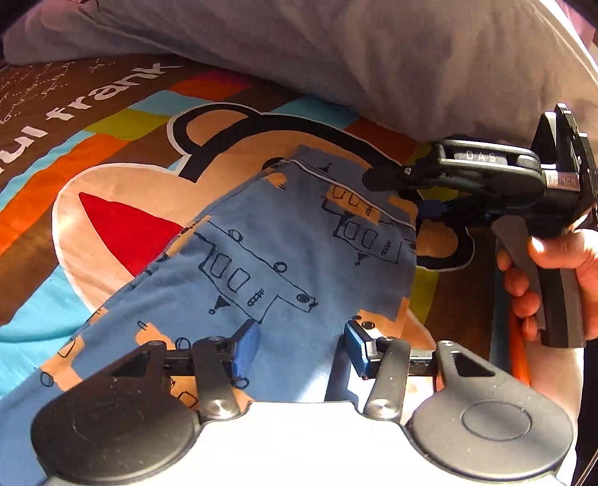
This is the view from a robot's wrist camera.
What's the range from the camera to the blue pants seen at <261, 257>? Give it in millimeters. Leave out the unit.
187
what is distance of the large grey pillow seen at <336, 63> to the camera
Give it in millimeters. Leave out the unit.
252
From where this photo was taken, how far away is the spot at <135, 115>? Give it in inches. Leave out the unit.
9.7
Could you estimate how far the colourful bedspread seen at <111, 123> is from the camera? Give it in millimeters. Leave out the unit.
231
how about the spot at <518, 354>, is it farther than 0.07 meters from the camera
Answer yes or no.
Yes.
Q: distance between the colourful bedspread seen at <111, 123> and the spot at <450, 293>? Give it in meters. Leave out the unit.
0.384
